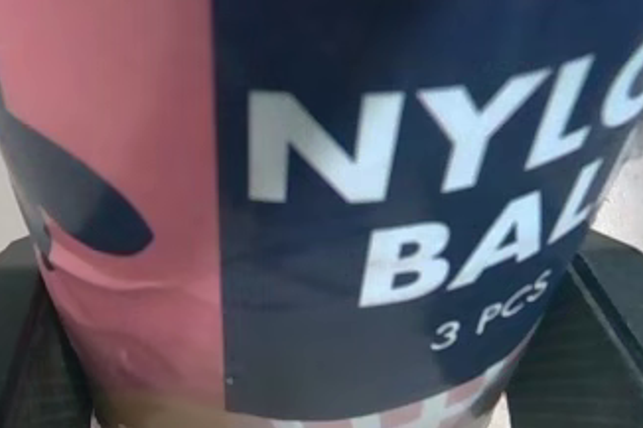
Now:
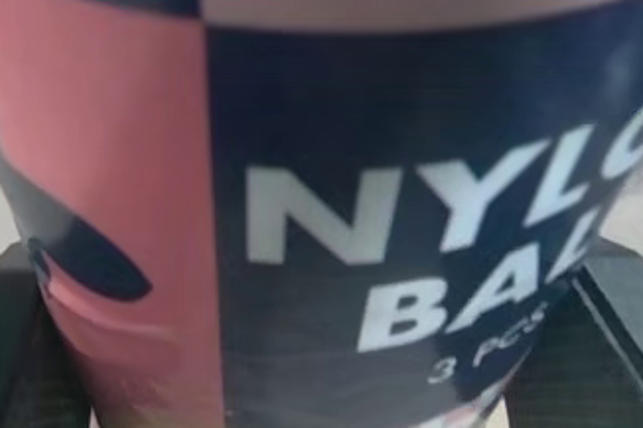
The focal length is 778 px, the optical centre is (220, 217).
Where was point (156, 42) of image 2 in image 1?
moved
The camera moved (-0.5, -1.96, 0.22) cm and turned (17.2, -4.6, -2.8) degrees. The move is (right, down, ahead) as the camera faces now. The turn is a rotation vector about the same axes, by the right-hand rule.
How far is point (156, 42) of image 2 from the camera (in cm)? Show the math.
Match in image 1: it moved, so can't triangulate
Depth by eye: about 4.7 cm
